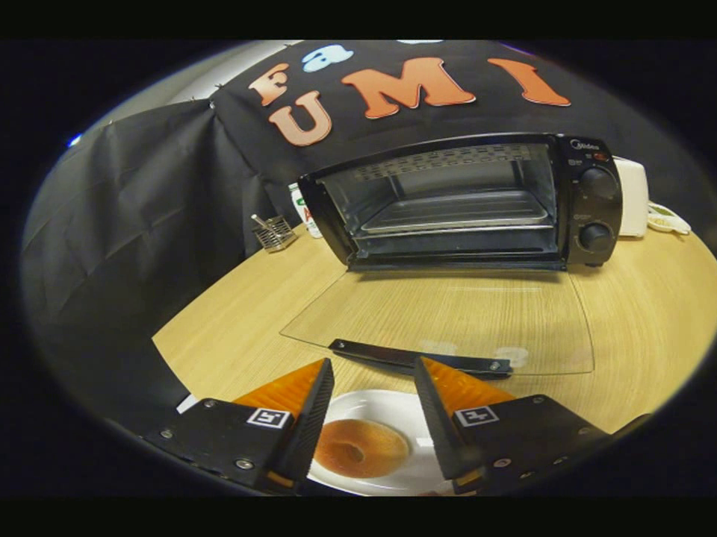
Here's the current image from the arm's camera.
1. Point to a black toaster oven, then give the depth in mm.
(465, 201), 351 millimetres
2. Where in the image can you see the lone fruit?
There isn't a lone fruit in this view.
3. I want to know how far point (565, 359) is from the camera.
137 millimetres
4. Where in the image can you see a white plate?
(376, 406)
5. Of the brown donut and point (332, 117), which sits deeper in the scene?
point (332, 117)
6. Point (330, 154) or point (450, 431): which one is nearer the camera?
point (450, 431)
